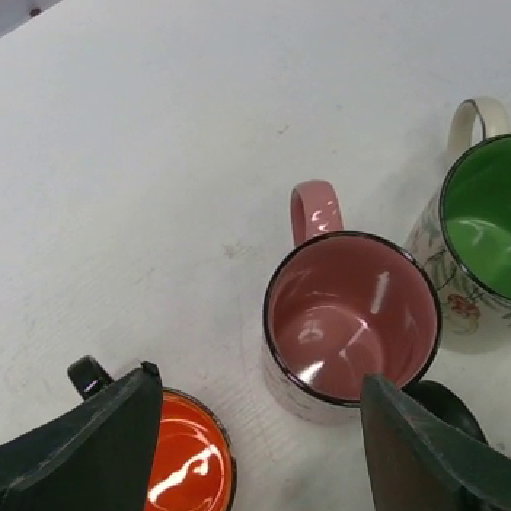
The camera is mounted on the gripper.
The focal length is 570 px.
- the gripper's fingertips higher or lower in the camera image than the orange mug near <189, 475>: Higher.
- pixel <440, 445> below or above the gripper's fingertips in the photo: Below.
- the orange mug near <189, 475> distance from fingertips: 18.3 cm.
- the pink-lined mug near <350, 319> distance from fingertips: 23.9 cm.
